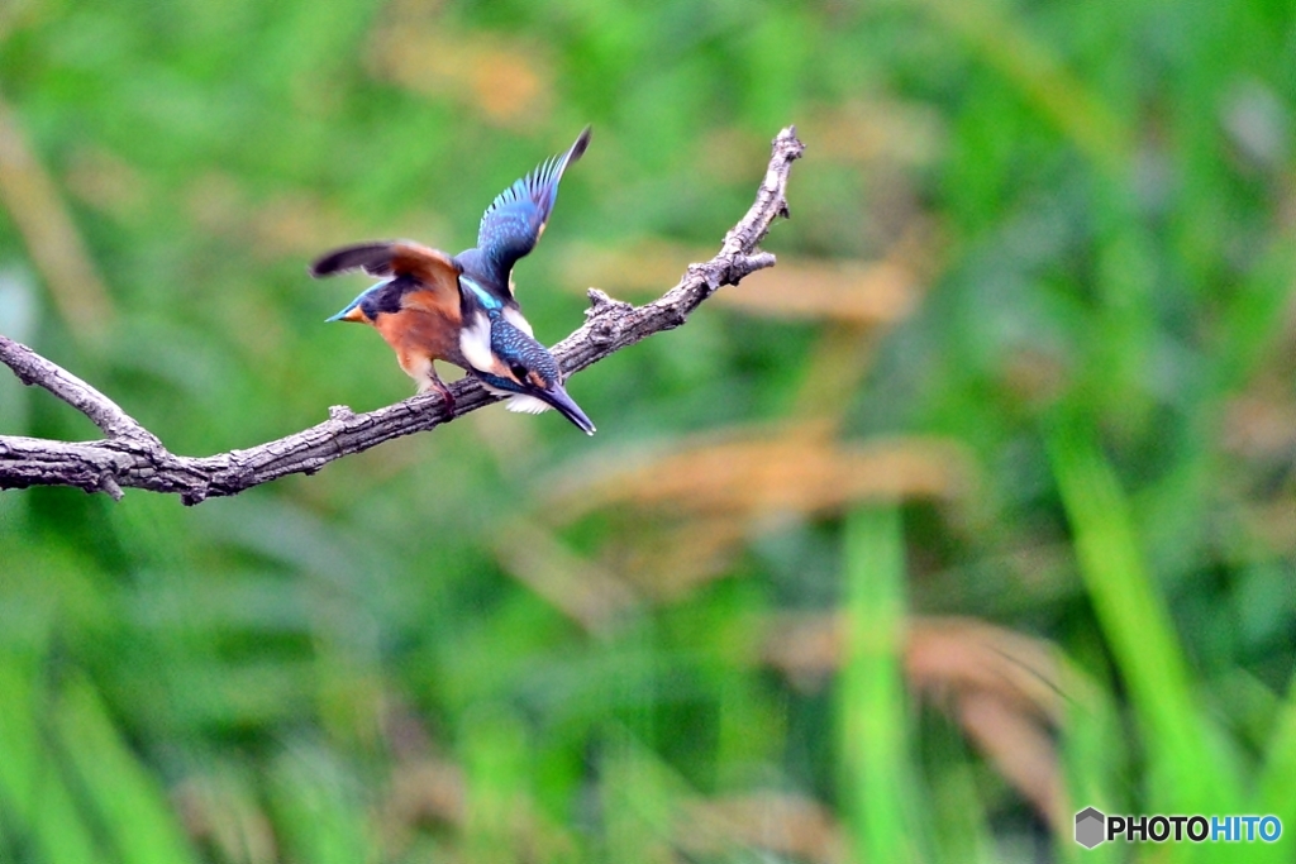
The perched kingfisher seen at (468,301) is how far from the camera? Answer: Around 88.5cm.
What's the minimum gripper opening that fits around the perched kingfisher seen at (468,301)? Answer: Around 14.4cm.
distance from camera to the green grass blade seen at (1139,634)? Answer: Around 135.0cm.
